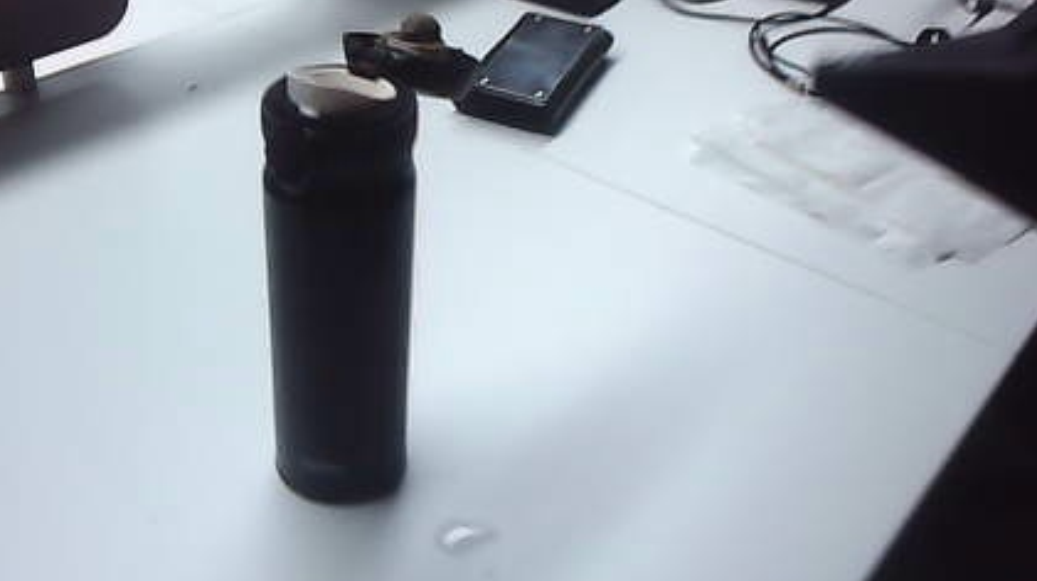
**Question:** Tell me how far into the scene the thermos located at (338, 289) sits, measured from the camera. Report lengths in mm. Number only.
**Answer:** 451

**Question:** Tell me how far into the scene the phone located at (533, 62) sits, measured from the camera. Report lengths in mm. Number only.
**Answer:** 879

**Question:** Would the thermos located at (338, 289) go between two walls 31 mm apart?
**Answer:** No

